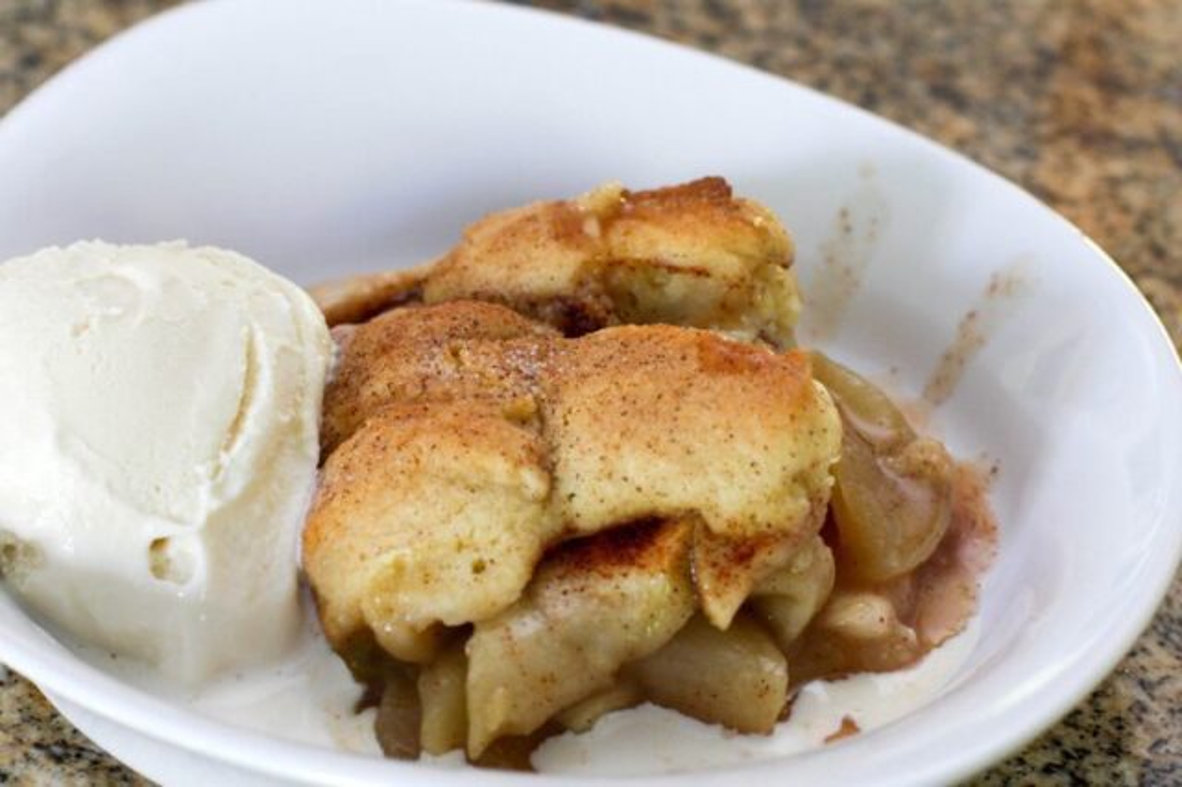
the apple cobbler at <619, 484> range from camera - 0.359 metres
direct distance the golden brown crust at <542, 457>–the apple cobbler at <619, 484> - 0.013 metres
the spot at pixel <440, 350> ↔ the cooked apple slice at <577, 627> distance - 0.056 metres
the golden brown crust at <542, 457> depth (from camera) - 0.362 metres
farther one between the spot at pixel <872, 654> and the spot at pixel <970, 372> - the spot at pixel <970, 372>
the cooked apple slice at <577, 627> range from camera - 0.357 metres
